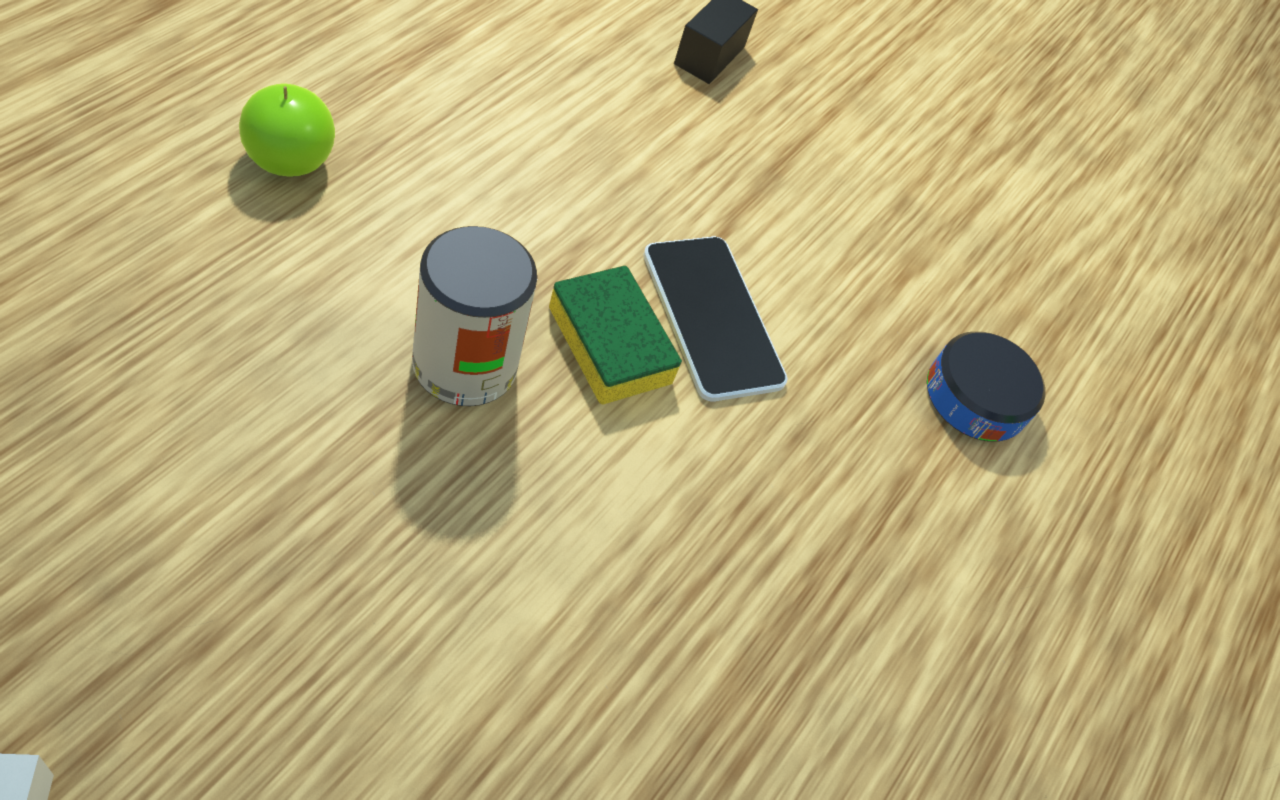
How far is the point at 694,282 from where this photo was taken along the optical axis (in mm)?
880

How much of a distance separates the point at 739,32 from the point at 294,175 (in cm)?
42.2

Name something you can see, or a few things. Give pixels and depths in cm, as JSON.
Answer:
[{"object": "can", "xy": [472, 314], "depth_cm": 69.4}, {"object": "phone", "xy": [714, 319], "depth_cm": 86.3}]

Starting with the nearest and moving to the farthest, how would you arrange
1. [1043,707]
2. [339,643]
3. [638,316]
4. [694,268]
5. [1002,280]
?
[339,643]
[1043,707]
[638,316]
[694,268]
[1002,280]

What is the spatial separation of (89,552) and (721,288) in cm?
47.9

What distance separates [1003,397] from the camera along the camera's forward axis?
84.7 centimetres

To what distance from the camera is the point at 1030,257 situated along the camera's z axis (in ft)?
3.255

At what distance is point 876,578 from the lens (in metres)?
0.777

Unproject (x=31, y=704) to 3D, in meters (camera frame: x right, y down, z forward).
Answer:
(-0.333, 0.167, 0.617)

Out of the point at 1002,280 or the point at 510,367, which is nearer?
the point at 510,367

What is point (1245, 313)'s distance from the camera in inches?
39.86

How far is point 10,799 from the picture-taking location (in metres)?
0.557

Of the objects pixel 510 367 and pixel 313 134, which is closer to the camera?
pixel 510 367

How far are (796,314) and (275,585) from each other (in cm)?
44.3

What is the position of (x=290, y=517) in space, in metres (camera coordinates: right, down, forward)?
(-0.220, 0.074, 0.709)

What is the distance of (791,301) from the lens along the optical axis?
90.2 cm

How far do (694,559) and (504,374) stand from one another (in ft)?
0.586

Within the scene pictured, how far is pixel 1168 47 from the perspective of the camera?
122.7 cm
